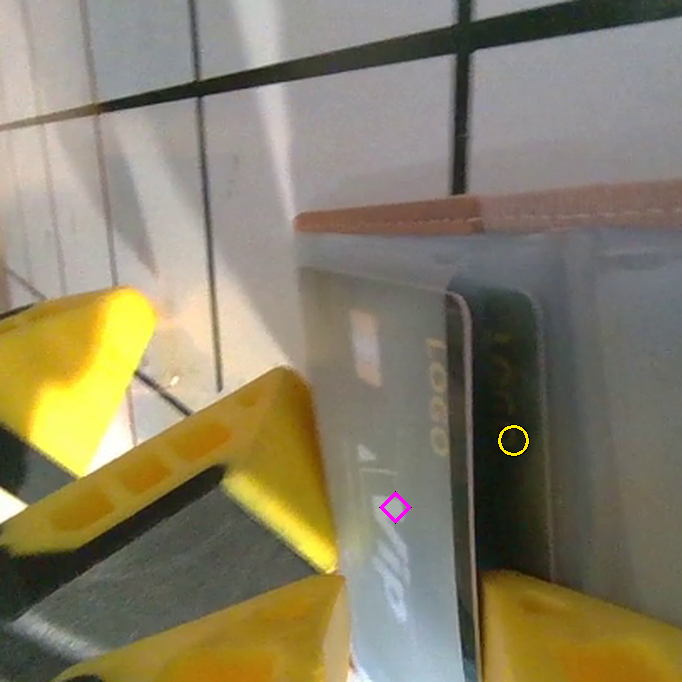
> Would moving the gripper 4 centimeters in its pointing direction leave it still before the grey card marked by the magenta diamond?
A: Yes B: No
B: No
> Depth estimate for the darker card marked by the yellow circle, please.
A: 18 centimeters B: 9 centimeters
B: 9 centimeters
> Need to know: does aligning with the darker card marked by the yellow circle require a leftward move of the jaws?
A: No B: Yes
A: No
